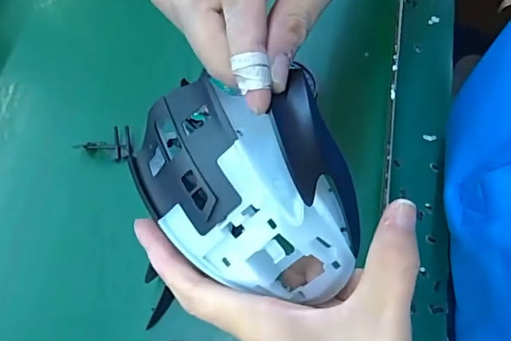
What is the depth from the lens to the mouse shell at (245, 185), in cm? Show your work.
Edge pixels: (294, 65), (294, 303)
Physical size across the line of sight ≈ 10.4 cm
Size in pixels = 303 - 65 = 238 px
Focal length ≈ 430 px
Distance = focal length × physical size / size in pixels = 430 × 10.4 / 238 = 18.8 cm
